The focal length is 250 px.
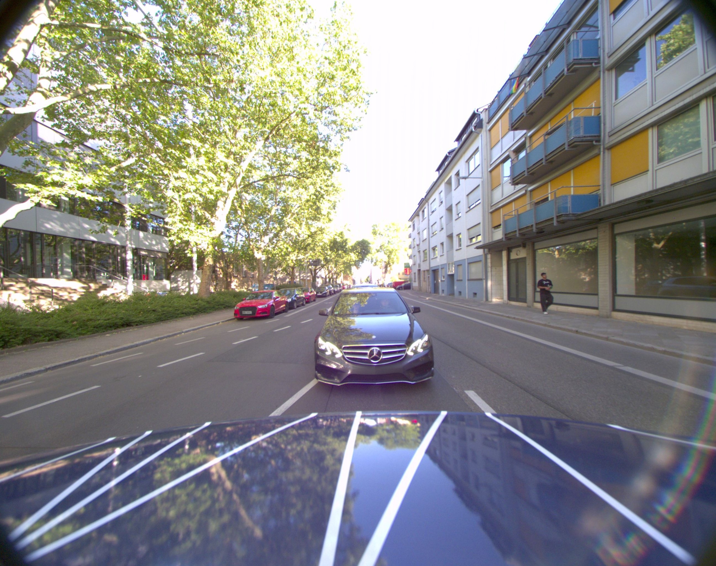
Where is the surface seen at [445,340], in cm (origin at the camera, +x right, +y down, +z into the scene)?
(249, 157, 723)

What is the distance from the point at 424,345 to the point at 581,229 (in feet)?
33.2

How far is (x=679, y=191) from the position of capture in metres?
6.11

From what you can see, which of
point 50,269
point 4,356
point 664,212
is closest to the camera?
point 4,356

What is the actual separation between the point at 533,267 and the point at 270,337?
42.5 ft

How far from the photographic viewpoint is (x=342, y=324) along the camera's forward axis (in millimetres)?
4602

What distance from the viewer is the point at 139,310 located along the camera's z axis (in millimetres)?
10589

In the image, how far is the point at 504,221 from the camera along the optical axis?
1543cm

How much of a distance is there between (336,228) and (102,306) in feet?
80.3

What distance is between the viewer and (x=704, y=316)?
6.49 meters

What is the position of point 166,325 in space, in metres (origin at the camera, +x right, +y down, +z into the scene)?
(-8.45, 1.72, 11.01)

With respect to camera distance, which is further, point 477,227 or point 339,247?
point 339,247

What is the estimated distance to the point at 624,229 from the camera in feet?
27.5

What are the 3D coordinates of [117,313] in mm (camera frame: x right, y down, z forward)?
(-9469, 1073, 9853)

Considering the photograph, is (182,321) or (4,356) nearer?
(4,356)

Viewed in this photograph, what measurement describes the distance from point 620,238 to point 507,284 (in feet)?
21.4

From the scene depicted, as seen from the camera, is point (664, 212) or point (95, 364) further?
point (664, 212)

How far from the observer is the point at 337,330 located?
14.0ft

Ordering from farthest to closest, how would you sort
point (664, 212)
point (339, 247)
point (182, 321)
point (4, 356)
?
point (339, 247) → point (182, 321) → point (664, 212) → point (4, 356)

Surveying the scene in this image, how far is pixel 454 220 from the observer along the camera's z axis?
23.4 meters

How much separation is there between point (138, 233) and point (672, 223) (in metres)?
34.8

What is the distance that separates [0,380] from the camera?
4.92 m

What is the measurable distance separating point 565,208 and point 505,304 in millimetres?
7487
